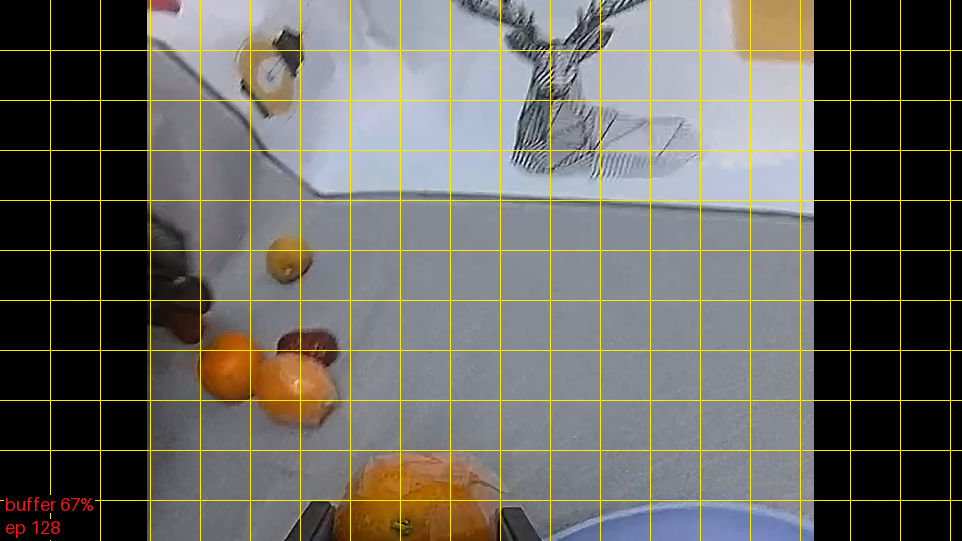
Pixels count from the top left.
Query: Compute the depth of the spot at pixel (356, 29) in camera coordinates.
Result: About 54.2 cm.
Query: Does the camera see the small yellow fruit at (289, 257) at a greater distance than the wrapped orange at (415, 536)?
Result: Yes.
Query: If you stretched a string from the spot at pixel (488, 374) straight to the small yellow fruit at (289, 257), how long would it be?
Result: About 15.4 cm.
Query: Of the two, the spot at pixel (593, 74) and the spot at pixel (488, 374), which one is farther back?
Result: The spot at pixel (593, 74).
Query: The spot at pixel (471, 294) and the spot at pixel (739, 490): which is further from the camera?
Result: The spot at pixel (471, 294).
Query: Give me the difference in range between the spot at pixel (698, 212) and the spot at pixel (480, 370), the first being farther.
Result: About 5.2 cm.
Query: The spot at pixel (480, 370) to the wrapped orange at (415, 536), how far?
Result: About 21.9 cm.
